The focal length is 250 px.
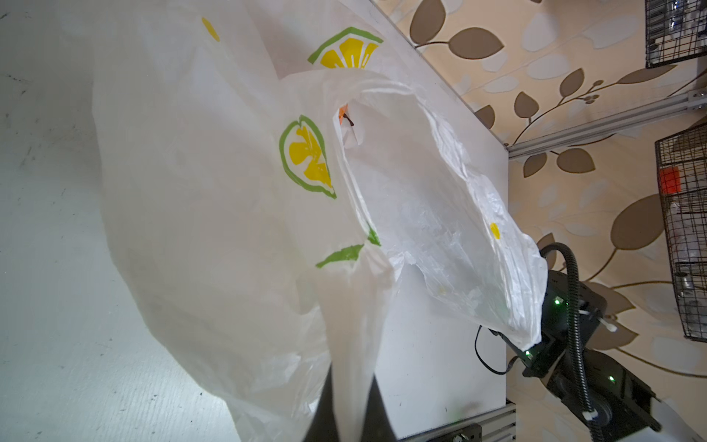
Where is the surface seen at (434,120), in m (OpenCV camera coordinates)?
(0.051, -0.059, 0.154)

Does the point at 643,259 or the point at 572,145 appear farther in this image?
the point at 572,145

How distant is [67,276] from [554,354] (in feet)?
1.660

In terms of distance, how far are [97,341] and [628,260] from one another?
95.9 cm

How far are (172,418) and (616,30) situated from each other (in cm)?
88.9

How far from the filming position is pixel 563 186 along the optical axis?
729 millimetres

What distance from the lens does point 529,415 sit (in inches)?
25.73

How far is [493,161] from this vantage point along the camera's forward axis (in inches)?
29.47

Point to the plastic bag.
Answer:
(210, 192)

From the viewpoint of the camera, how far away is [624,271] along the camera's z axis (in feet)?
1.936

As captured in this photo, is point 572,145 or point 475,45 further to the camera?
point 572,145

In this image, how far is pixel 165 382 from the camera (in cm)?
23.4

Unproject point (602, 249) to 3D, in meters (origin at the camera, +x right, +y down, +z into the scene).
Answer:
(0.641, 0.067, 0.631)

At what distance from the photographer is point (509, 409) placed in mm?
651

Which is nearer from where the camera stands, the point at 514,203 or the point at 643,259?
the point at 643,259

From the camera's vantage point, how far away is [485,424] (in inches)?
22.43

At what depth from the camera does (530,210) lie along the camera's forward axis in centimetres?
78.2

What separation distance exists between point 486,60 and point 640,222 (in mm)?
519
